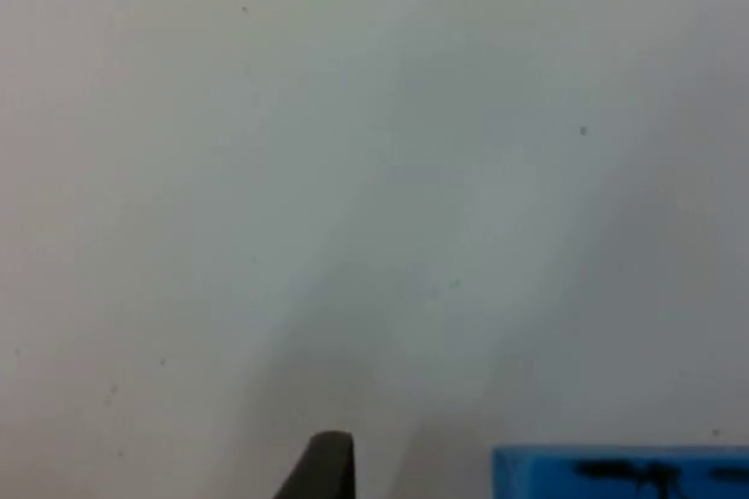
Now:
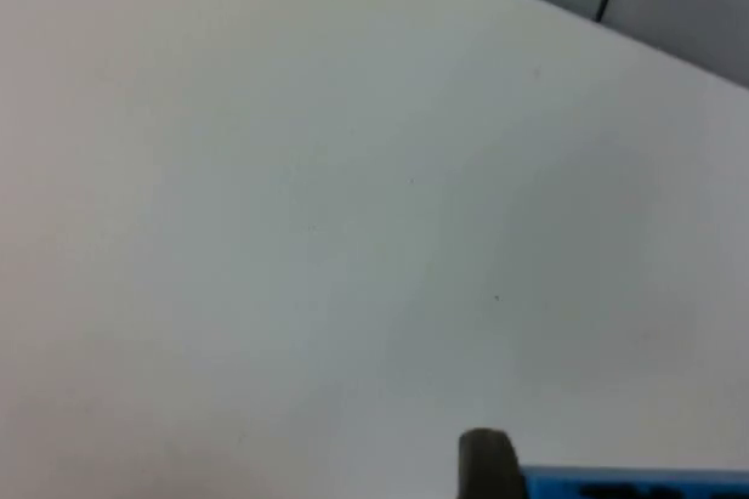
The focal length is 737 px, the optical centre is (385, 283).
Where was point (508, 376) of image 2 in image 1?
[586, 282]
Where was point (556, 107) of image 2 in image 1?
out of view
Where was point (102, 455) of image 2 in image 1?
out of view
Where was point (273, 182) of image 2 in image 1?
out of view
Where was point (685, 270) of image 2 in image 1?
out of view
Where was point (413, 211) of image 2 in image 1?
out of view
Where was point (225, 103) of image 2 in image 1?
out of view
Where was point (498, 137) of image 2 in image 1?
out of view
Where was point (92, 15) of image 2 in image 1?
out of view
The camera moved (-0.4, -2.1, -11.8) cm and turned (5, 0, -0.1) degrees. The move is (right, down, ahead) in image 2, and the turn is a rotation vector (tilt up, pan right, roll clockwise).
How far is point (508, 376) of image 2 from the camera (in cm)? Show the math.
Same point in image 1: (586, 282)
Lens distortion: small
Without the rotation = (586, 282) rotated by (-5, 0, 0.1) degrees = (587, 347)
Disparity in x = 587 - 508 = 79 px
Pixels from centre = 587 - 385 = 202 px
Depth = (focal length * move right - pixels from centre * move ahead) / disparity = (737 * (-0.4) - 202 * (-11.8)) / 79 = (-294.8 - (-2383.6)) / 79 = 2088.8 / 79 = 26.4 cm
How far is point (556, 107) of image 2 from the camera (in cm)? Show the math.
Same point in image 1: out of view, so can't triangulate
Depth ~ 28.6 cm
